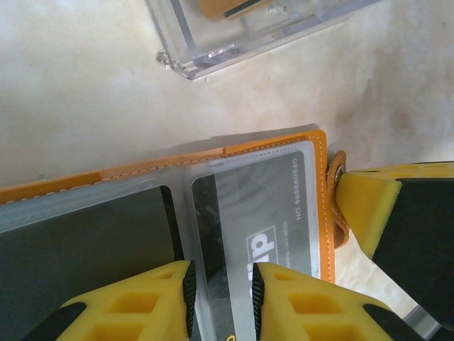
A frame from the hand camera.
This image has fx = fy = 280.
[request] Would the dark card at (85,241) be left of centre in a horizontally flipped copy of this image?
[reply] No
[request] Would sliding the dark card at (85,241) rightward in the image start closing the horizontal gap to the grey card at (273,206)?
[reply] Yes
